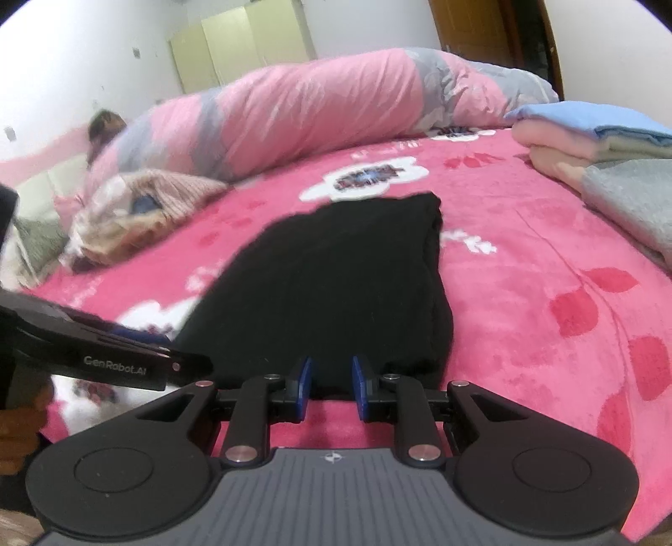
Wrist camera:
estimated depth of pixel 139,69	145.0 cm
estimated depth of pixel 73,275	67.2 cm
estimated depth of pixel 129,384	12.7 cm
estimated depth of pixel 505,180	42.3 cm
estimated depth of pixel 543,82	68.9 cm
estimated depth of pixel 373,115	74.0 cm
